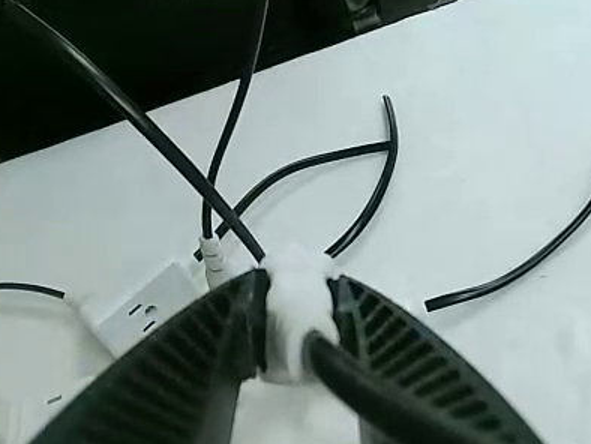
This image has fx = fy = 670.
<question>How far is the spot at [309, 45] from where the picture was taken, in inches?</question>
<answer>Approximately 25.4 inches.</answer>
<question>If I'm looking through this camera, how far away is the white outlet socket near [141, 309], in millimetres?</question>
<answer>Estimated at 304 millimetres.</answer>
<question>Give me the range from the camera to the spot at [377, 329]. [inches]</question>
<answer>That's 4.6 inches.</answer>
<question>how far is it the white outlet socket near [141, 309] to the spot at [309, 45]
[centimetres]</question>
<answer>Looks like 40.9 centimetres.</answer>
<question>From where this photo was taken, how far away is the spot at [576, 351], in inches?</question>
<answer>About 9.7 inches.</answer>
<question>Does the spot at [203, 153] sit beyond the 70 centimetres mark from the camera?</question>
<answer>no</answer>
